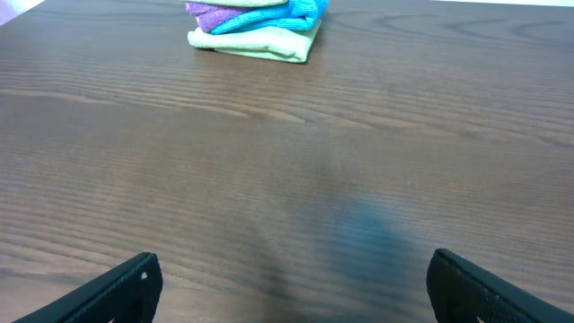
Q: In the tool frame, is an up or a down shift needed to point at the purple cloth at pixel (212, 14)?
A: up
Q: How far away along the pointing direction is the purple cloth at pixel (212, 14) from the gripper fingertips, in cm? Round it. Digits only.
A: 34
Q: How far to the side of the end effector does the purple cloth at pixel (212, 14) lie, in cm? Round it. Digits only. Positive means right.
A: -10
